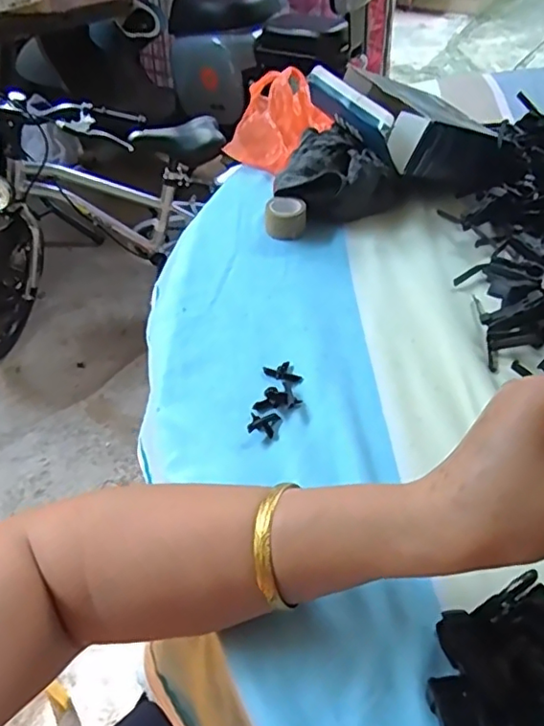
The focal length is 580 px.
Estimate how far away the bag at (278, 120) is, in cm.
64.3
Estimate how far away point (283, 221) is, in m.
0.514
